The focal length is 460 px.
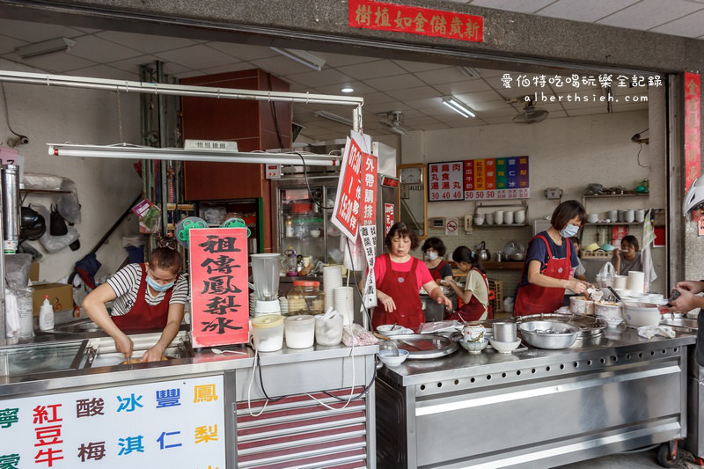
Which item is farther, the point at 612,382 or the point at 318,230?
the point at 318,230

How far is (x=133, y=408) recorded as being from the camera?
1922 millimetres

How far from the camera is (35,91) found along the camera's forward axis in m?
5.11

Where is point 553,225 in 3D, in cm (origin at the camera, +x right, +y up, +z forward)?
(169, 7, 381)

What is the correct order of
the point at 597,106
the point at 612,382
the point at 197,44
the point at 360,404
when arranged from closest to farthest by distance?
the point at 360,404
the point at 612,382
the point at 197,44
the point at 597,106

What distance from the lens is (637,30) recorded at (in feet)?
13.9

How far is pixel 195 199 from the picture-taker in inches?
233

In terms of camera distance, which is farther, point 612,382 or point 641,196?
point 641,196

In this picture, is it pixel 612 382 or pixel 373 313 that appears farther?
pixel 373 313

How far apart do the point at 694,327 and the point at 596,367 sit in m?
1.14

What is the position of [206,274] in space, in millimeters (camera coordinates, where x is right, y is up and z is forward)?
(-676, -184, 2111)

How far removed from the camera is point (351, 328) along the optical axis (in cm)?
242

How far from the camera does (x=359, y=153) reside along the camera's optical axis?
2.47m

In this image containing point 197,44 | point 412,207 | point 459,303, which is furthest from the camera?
point 412,207

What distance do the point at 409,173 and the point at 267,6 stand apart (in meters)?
6.67

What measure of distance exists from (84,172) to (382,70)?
3.89 metres

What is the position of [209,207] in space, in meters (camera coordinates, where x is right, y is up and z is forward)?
(-1.91, 0.37, 6.11)

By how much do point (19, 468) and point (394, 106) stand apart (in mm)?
6678

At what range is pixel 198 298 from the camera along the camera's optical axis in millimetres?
2100

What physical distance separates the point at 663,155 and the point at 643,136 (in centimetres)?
397

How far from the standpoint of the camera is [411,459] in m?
2.27

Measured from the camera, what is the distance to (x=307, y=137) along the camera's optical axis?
971cm

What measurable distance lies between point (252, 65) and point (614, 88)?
16.2ft
